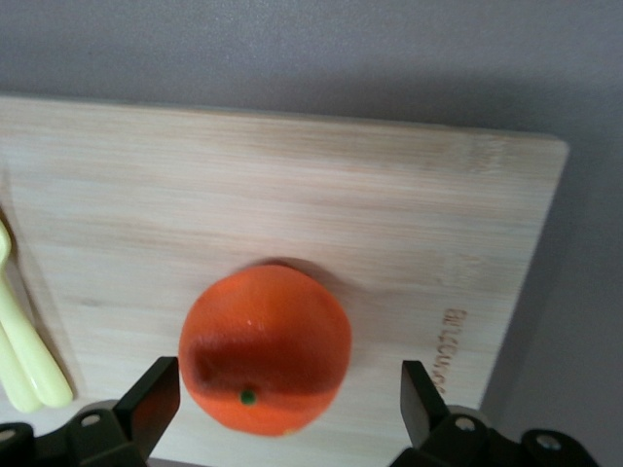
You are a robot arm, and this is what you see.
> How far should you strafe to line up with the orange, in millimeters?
9 millimeters left
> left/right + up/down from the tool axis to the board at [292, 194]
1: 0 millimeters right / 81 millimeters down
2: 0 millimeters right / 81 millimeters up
2: 0 millimeters right / 81 millimeters up
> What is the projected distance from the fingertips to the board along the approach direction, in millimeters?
13 millimeters
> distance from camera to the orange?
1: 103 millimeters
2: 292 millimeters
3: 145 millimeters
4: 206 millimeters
3: 145 millimeters
